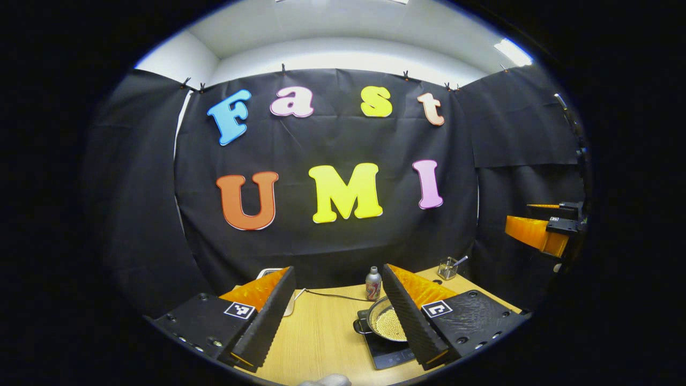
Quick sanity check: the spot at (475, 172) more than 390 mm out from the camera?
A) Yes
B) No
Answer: A
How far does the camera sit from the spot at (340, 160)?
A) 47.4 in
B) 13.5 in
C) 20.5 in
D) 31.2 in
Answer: D
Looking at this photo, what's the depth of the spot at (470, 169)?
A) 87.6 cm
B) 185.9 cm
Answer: A
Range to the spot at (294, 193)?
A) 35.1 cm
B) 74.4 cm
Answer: B
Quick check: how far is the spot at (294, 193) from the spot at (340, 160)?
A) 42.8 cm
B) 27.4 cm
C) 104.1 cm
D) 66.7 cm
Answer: B
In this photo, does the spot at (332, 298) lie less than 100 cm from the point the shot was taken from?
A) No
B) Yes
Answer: B
